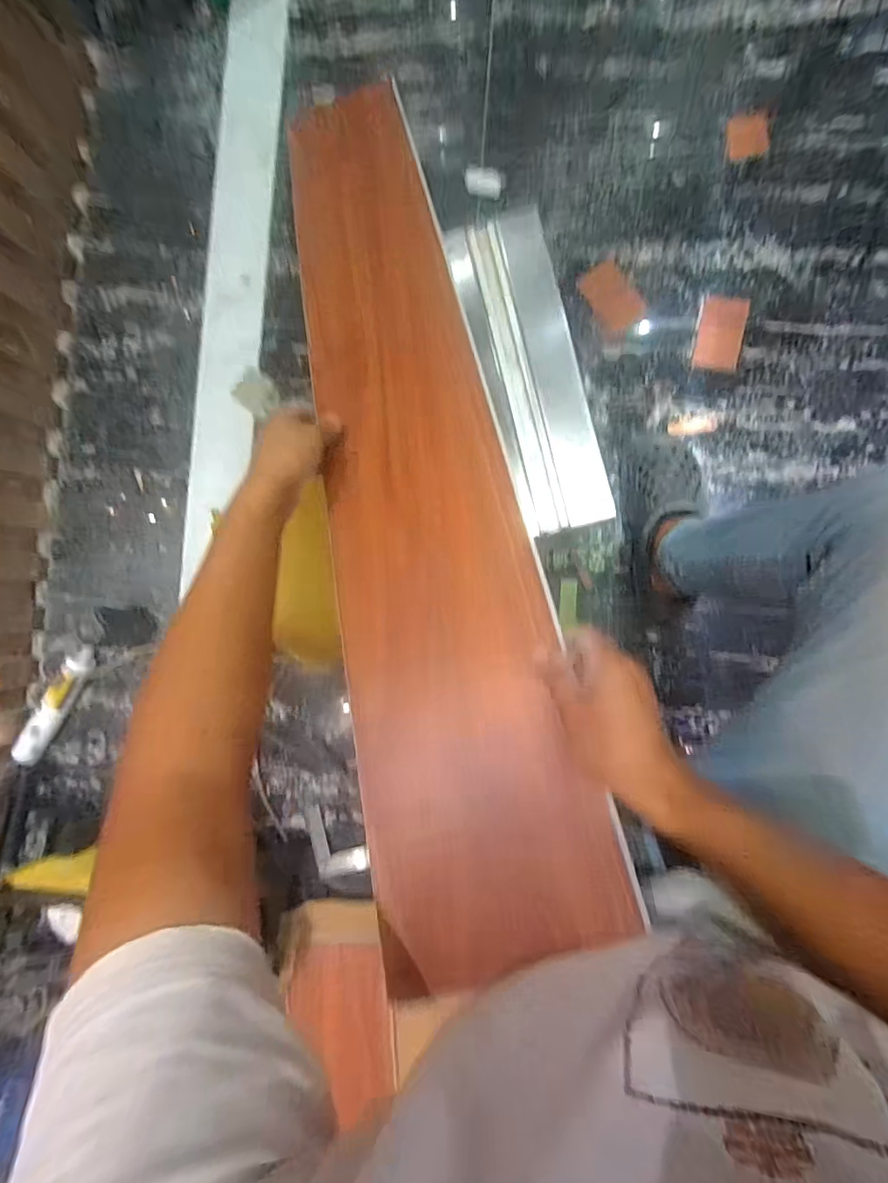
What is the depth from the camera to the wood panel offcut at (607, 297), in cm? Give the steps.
Edge pixels: (592, 265), (632, 329)
Actual size across the view ≈ 13.0 cm
Size in pixels = sqrt((632 - 592)^2 + (329 - 265)^2) = 75 px
Focal length ≈ 500 px
Distance from the camera = focal length * actual size / size in pixels = 500 * 13.0 / 75 = 86.7 cm
